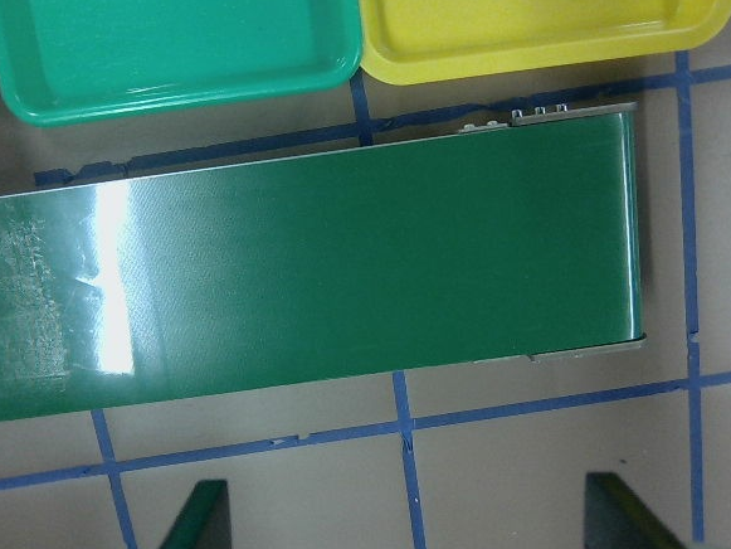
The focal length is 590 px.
Query: distance from the surface at 539,324 to the surface at 172,388?
Result: 24.9 cm
Query: How far does the camera sit from the surface at 346,499?
Result: 49.3 cm
Query: What's the spatial distance between the surface at 346,499 and the surface at 722,436?
Result: 31.9 cm
Query: Straight-line distance, the surface at 541,409 to the surface at 464,184?
Result: 21.5 cm
